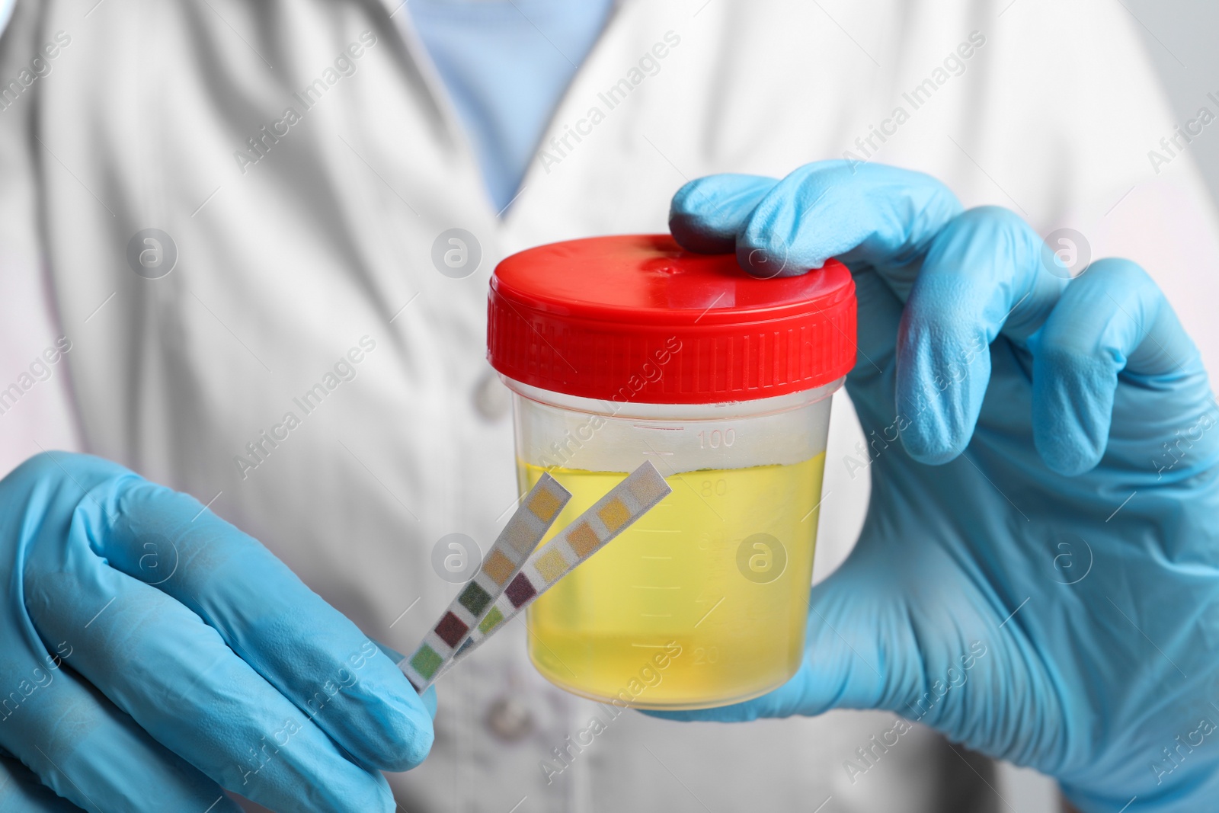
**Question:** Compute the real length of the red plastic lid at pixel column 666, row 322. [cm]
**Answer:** It measures roughly 6.4 cm.

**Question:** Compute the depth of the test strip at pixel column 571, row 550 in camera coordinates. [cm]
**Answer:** Around 24.4 cm.

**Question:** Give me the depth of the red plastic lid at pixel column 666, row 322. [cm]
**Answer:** About 23.5 cm from the camera.

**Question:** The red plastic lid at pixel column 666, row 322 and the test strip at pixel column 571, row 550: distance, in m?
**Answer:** 0.044 m

